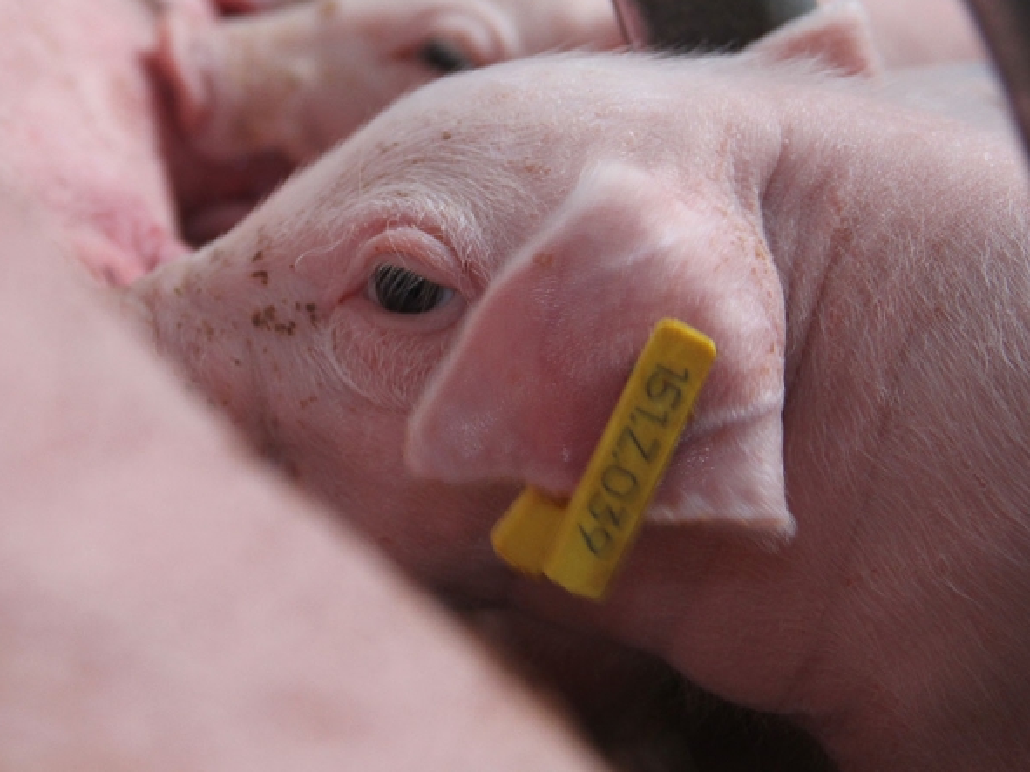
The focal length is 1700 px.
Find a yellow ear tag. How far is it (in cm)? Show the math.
Pixel: (610, 473)
Endpoints: (544, 574), (701, 333)
Size in pixels = sqrt((701 - 544)**2 + (574 - 333)**2) = 288 px
Physical size ~ 4.0 cm
Depth = focal length * physical size / size in pixels = 1700 * 4.0 / 288 = 23.6 cm
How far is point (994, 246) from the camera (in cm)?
26.3
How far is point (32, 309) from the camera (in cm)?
17.2
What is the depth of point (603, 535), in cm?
23.8
